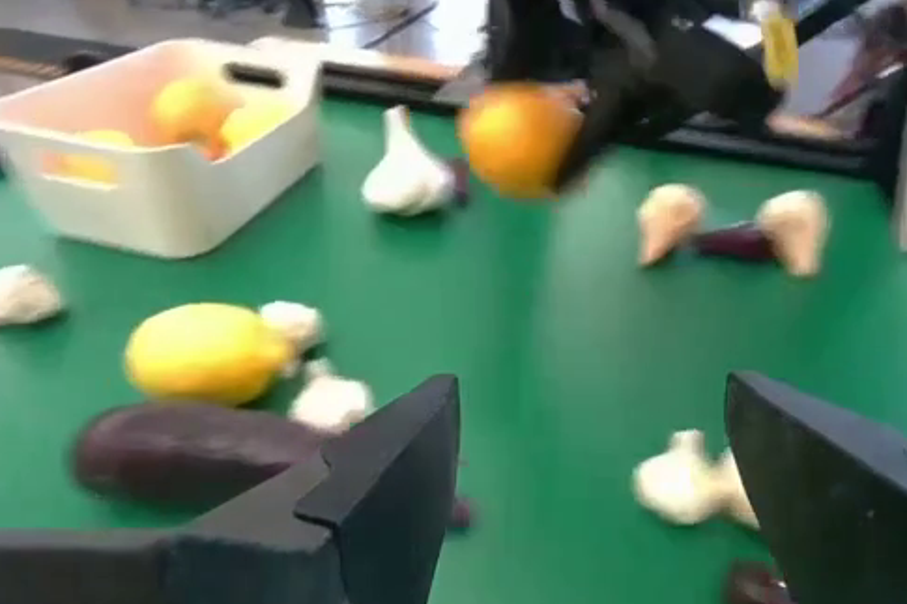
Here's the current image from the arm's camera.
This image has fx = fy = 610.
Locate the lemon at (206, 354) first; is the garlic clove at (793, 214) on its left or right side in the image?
right
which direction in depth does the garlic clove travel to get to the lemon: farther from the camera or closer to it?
closer
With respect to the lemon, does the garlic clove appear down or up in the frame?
up
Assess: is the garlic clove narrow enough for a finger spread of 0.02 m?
no
